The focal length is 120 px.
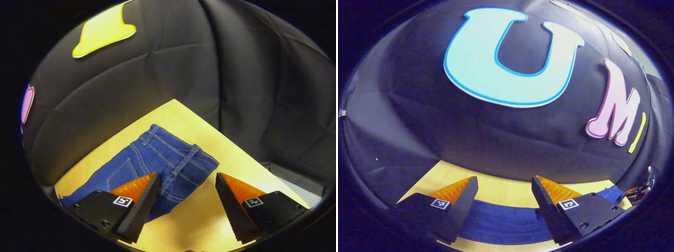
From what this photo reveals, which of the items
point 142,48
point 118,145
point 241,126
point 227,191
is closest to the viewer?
point 227,191

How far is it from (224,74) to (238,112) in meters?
0.21

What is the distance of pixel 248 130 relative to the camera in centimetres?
47.0

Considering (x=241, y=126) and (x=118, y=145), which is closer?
(x=118, y=145)

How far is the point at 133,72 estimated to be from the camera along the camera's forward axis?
26.1 cm

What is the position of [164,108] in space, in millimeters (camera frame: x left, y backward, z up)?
(11, -371, 64)

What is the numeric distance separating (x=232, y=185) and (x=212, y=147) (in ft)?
0.46

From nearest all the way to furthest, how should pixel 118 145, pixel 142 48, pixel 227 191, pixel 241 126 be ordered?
1. pixel 227 191
2. pixel 142 48
3. pixel 118 145
4. pixel 241 126

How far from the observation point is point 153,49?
0.783 feet

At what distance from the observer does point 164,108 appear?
0.37m

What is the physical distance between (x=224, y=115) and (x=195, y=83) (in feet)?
0.83

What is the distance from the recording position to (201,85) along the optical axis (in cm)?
40.3

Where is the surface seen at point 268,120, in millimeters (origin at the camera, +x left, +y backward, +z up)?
(-467, -365, 36)

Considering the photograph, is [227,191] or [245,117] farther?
[245,117]

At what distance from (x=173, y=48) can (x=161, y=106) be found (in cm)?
22.6

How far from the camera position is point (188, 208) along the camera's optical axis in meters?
0.15

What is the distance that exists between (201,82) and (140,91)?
240mm

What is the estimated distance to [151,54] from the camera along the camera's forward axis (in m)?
0.25

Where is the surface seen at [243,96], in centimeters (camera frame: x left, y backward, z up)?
(-32.1, -38.7, 15.1)

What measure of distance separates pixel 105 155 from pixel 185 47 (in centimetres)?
46.2

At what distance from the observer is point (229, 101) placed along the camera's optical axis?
44.8 cm

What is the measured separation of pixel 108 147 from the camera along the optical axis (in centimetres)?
33.4

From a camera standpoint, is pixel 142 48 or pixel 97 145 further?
pixel 97 145
